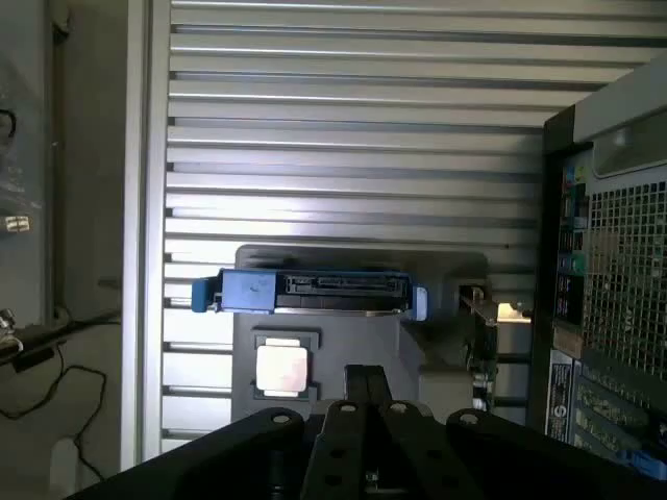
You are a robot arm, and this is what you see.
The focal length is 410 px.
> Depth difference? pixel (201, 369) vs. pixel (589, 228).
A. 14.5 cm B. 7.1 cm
B
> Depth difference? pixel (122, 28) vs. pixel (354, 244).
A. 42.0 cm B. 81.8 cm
B
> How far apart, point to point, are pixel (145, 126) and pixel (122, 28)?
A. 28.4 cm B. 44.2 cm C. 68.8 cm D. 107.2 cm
D
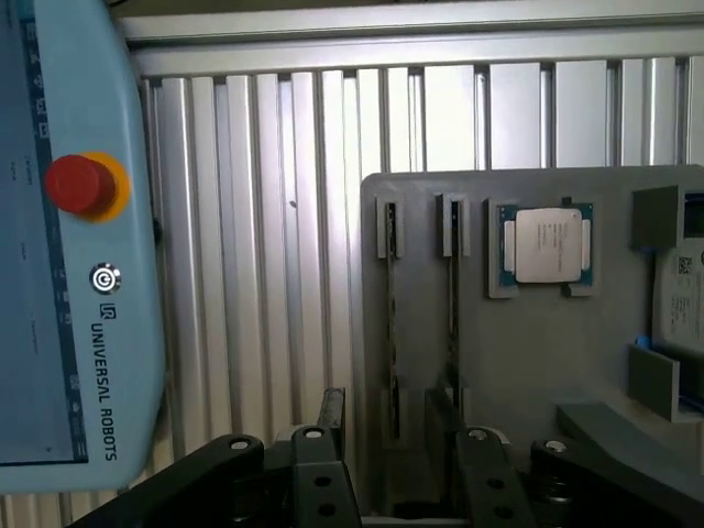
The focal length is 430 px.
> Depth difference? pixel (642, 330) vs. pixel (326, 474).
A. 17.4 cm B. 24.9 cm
A
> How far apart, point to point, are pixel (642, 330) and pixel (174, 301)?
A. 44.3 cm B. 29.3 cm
B
